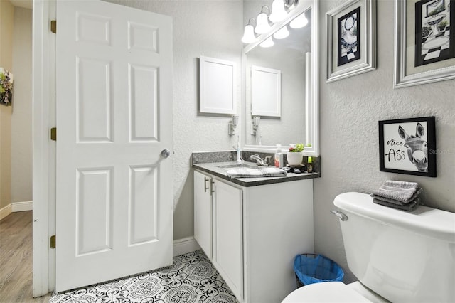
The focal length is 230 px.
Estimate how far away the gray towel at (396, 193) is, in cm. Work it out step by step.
Endpoints: (373, 191), (417, 194)
True span ~ 17.8 cm
Apparent span = sqrt((417 - 373)**2 + (194 - 191)**2) = 44 px
Depth = focal length * true span / apparent span = 230 * 17.8 / 44 = 93.0 cm
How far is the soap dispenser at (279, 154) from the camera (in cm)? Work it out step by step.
Endpoints: (278, 144), (279, 167)
True span ~ 17.3 cm
Apparent span = sqrt((279 - 278)**2 + (167 - 144)**2) = 23 px
Depth = focal length * true span / apparent span = 230 * 17.3 / 23 = 173.0 cm
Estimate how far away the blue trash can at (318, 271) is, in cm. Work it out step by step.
Endpoints: (293, 271), (340, 265)
True span ~ 28.5 cm
Apparent span = sqrt((340 - 293)**2 + (271 - 265)**2) = 47 px
Depth = focal length * true span / apparent span = 230 * 28.5 / 47 = 139.5 cm
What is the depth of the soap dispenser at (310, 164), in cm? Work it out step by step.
Endpoints: (309, 156), (309, 172)
True span ~ 10.6 cm
Apparent span = 172 - 156 = 16 px
Depth = focal length * true span / apparent span = 230 * 10.6 / 16 = 152.4 cm
